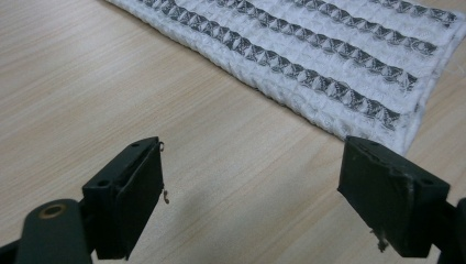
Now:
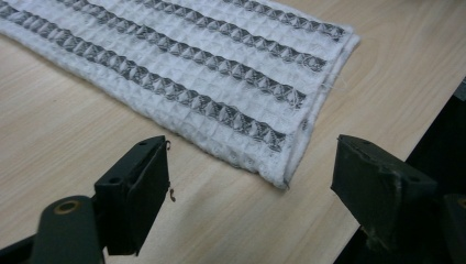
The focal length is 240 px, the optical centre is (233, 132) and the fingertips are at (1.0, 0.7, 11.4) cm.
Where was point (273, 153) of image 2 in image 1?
[388, 130]
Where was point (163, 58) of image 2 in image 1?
[264, 32]
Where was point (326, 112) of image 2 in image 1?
[437, 98]
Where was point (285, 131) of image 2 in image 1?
[398, 111]
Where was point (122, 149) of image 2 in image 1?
[228, 114]
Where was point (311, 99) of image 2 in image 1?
[424, 82]
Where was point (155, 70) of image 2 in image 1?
[257, 43]
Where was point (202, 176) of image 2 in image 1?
[310, 147]
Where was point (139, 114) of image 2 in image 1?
[242, 83]
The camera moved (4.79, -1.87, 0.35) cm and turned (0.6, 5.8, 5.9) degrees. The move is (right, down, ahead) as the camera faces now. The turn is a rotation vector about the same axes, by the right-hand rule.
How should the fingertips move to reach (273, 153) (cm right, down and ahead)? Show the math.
In image 1: (388, 130)
Lens distortion: small
Corrected for the turn = (388, 130) rotated by (-0.6, -5.8, -5.9) degrees = (355, 119)
Shift in x = 355 - 273 = 82 px
Pixels from centre = 355 - 233 = 122 px
Depth = (focal length · move right - pixels from centre · move ahead) / shift = (240 · 4.79 - 122 · 0.35) / 82 = (1149.6 - 42.7) / 82 = 1106.9 / 82 = 13.5 cm
Right of the camera = (x - centre x) · depth / focal length = (273 - 233) · 13.5 / 240 = 2.2 cm
Down from the camera = (y - centre y) · depth / focal length = (153 - 132) · 13.5 / 240 = 1.2 cm
From the fingertips = (right, down, depth) - fingertips = (2.2, 1.2, 13.5) - (1.0, 0.7, 11.4) = (1.2, 0.5, 2.1) cm
Is that point where the fingertips would close? no
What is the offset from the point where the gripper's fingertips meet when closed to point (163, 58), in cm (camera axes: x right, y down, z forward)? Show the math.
In image 1: (264, 32)
Lens distortion: small
Corrected for the turn = (264, 32) rotated by (-0.6, -5.8, -5.9) degrees = (229, 34)
Shift in x = 229 - 163 = 66 px
Pixels from centre = 229 - 233 = -4 px
Depth = (focal length · move right - pixels from centre · move ahead) / shift = (240 · 4.79 - (-4) · 0.35) / 66 = (1149.6 - (-1.4)) / 66 = 1151 / 66 = 17.4 cm
Right of the camera = (x - centre x) · depth / focal length = (163 - 233) · 17.4 / 240 = -5.1 cm
Down from the camera = (y - centre y) · depth / focal length = (58 - 132) · 17.4 / 240 = -5.4 cm
From the fingertips = (right, down, depth) - fingertips = (-5.1, -5.4, 17.4) - (1.0, 0.7, 11.4) = (-6.1, -6.1, 6.0) cm
Is that point where the fingertips would close? no
